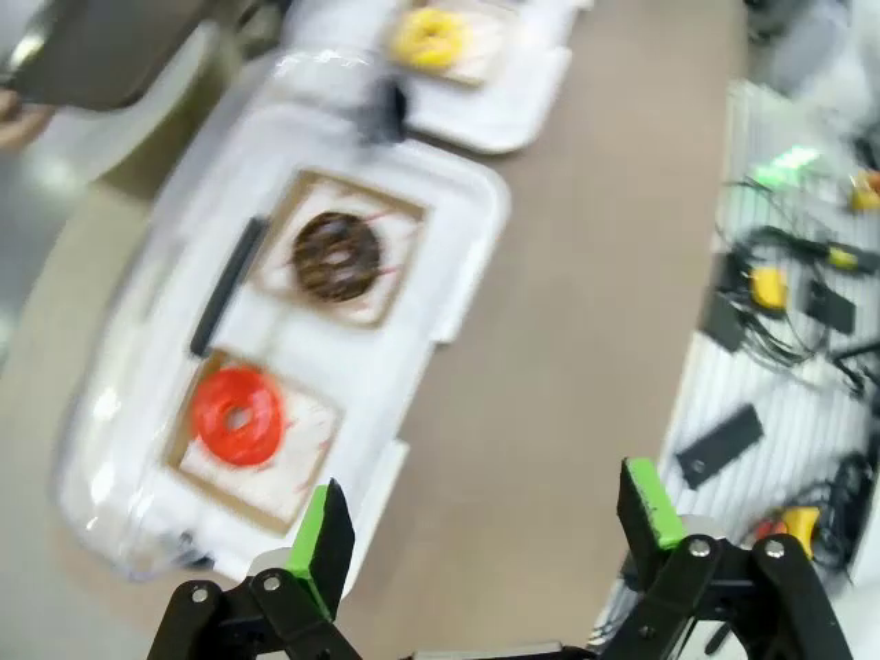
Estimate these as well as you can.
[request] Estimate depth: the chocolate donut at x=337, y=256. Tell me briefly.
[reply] I'd estimate 18.1 inches.
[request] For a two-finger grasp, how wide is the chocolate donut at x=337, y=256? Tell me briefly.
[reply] 3.3 inches wide.
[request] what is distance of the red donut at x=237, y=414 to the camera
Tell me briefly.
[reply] 16.9 inches or so.
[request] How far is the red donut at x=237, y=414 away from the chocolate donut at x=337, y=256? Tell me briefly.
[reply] ~6.9 inches
